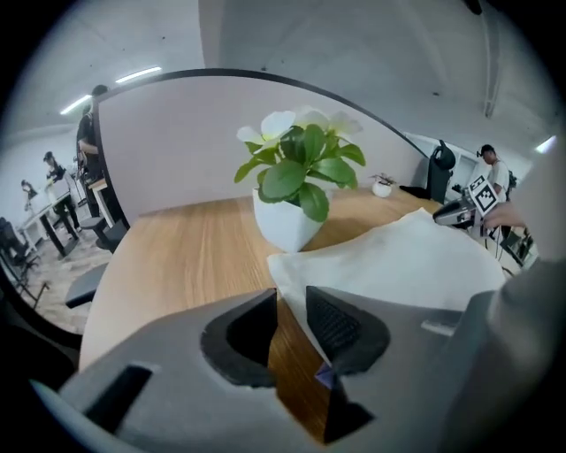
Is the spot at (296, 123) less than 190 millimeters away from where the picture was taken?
yes

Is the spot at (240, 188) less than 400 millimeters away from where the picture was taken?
yes

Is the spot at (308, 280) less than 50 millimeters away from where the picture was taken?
no

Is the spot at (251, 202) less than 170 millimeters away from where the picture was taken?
no

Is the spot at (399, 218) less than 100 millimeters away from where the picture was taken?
no

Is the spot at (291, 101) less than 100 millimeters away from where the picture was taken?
no

